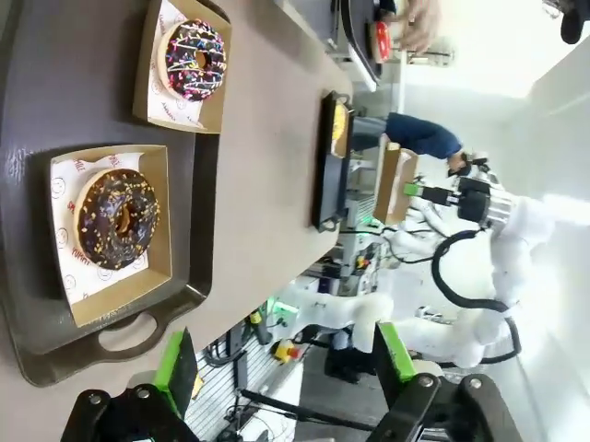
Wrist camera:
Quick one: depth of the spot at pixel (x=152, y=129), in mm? 328 millimetres
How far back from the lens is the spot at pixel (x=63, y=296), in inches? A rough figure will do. 10 inches
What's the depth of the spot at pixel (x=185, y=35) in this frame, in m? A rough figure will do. 0.29 metres
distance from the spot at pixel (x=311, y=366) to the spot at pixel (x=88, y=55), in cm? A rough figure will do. 420 centimetres
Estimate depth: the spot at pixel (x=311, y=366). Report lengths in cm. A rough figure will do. 395 centimetres
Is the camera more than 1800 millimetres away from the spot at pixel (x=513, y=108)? Yep
